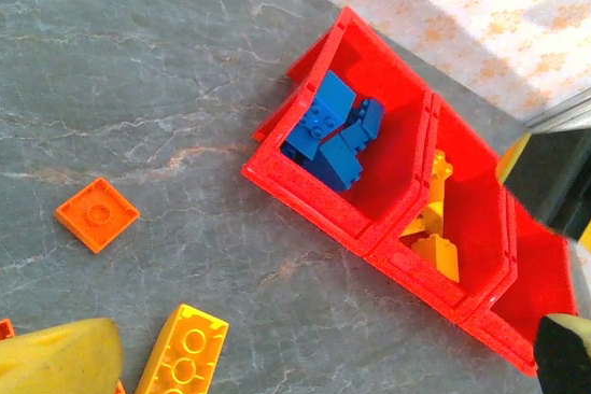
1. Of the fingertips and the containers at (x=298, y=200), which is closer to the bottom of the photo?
the fingertips
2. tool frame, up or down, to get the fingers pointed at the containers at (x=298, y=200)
down
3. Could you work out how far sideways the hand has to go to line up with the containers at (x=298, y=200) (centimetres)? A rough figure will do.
left by 2 cm
